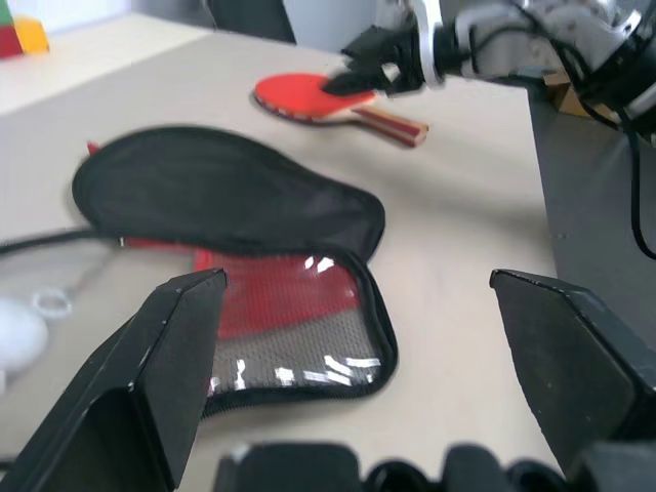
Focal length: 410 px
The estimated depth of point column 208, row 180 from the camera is 38.0 centimeters.
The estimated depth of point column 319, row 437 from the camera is 21.4 centimeters.
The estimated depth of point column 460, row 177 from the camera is 43.6 centimeters.
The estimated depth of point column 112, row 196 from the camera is 34.7 centimeters.
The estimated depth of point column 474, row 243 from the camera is 35.1 centimeters.
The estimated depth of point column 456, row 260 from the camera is 33.2 centimeters.
